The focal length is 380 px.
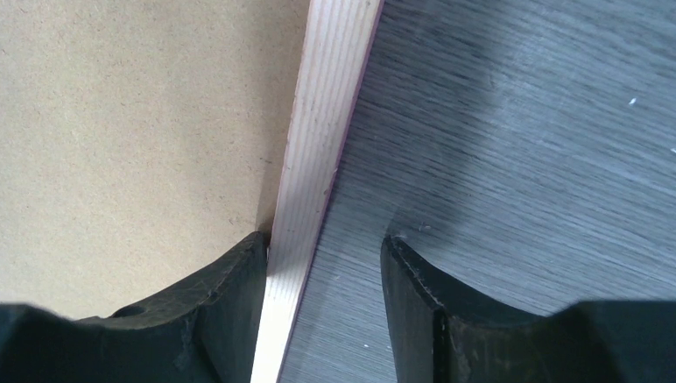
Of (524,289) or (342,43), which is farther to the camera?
(524,289)

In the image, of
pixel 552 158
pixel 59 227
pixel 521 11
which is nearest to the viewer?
pixel 521 11

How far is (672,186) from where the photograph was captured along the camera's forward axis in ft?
0.369

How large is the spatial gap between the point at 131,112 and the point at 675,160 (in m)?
0.167

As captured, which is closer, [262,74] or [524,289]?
[262,74]

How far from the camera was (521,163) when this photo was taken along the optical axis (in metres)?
0.118

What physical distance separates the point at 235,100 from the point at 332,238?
6.6 cm

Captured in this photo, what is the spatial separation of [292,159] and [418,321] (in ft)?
0.192

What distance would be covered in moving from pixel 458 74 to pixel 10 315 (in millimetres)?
106

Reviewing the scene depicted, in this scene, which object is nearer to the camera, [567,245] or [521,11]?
[521,11]

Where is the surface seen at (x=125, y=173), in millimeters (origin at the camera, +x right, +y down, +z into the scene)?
(-82, -7, 145)

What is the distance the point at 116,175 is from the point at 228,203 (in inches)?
1.86

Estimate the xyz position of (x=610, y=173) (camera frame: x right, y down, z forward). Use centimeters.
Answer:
(8.1, -0.5, 11.4)

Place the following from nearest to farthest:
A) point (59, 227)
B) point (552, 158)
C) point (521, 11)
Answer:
point (521, 11), point (552, 158), point (59, 227)

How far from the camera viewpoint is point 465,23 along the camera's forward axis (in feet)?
0.323

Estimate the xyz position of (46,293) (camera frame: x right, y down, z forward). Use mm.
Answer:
(-170, 59, 215)

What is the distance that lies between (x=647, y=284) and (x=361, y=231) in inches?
4.06

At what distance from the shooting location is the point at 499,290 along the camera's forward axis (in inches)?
5.92

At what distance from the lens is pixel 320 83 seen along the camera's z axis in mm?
102

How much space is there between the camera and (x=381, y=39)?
10.4cm

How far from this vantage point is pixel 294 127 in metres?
0.110

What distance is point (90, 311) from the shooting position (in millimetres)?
216

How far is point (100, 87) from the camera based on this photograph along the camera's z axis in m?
0.123
